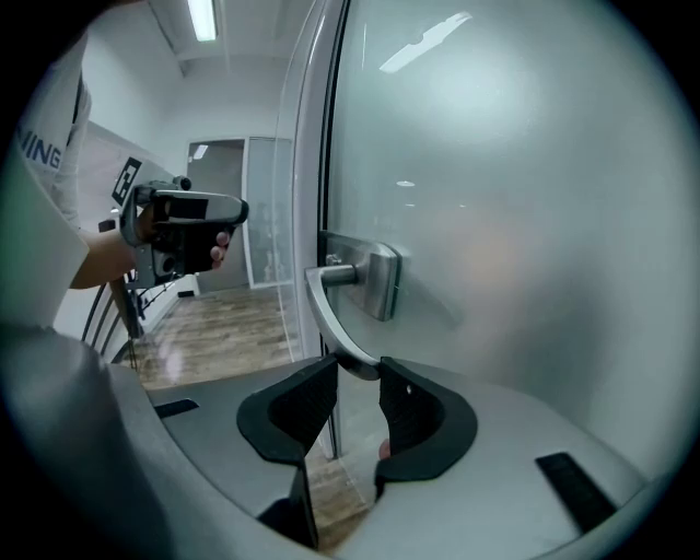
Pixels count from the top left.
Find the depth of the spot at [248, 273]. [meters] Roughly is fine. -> Close to 2.25 meters.
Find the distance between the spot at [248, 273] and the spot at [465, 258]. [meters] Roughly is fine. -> Best guess: 2.72 meters.
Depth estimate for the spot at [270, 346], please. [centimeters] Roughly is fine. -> Estimated at 133 centimeters.
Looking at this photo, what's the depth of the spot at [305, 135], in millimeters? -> The camera is 202 millimeters from the spot at [305, 135].
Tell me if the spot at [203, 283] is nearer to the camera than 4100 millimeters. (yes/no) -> Yes
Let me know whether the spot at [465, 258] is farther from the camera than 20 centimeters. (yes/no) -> No
